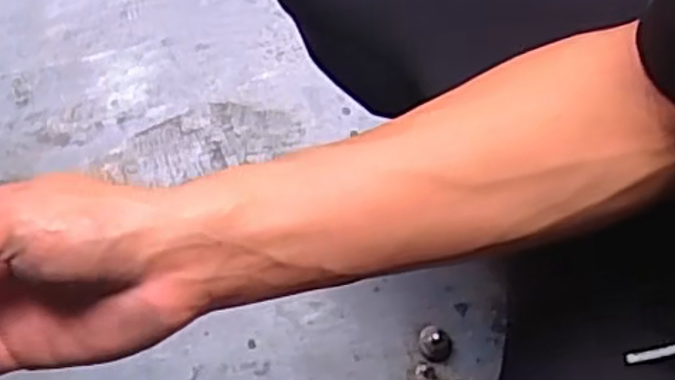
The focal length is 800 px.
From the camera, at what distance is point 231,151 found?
2.594 feet

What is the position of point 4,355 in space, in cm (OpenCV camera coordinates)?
(-13.8, 6.9, 33.0)

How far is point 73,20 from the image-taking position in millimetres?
834

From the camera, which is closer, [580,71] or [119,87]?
[580,71]

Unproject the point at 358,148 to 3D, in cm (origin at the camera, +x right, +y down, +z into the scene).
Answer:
(0.9, -1.8, 34.1)

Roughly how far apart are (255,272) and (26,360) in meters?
0.103

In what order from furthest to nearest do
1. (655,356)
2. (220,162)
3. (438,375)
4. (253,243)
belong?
(220,162)
(438,375)
(655,356)
(253,243)

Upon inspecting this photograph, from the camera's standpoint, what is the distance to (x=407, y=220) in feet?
1.091

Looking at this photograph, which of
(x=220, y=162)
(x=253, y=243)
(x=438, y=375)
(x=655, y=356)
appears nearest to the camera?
(x=253, y=243)

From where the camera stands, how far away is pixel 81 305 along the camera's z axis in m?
0.314

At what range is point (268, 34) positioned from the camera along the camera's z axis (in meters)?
0.830

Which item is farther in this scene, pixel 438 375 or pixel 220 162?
pixel 220 162

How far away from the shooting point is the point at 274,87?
0.810 m

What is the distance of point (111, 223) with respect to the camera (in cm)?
29.9

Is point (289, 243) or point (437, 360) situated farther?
point (437, 360)

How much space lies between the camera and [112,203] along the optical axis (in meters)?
0.305

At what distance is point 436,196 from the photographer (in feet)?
1.092

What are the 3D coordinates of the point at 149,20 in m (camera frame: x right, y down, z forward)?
(-0.197, -0.178, 0.832)

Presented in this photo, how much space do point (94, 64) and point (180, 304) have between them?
0.565 m

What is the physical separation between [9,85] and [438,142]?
60.9cm

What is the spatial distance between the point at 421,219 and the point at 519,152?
5.1 cm

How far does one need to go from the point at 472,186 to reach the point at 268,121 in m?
0.482

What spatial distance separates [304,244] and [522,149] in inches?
3.98
